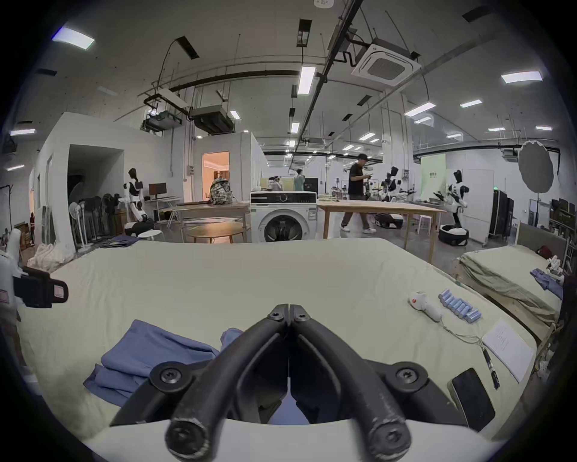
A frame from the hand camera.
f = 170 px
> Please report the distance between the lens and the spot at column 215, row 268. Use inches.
26 inches.
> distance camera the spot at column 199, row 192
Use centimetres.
607 centimetres.
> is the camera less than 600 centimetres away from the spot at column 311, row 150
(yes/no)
No.
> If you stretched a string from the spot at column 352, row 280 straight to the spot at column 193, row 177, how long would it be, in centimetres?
705 centimetres.
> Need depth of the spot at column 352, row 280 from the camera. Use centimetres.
57 centimetres.
